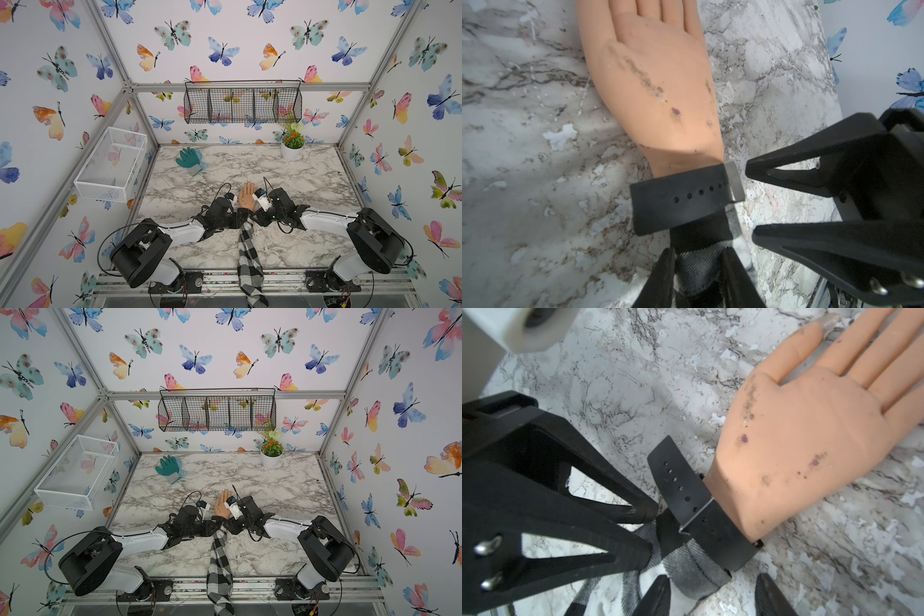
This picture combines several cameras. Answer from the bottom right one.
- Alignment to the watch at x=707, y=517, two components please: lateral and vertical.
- 0.0 cm left, 2.3 cm up
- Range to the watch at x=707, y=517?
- approximately 10.2 cm
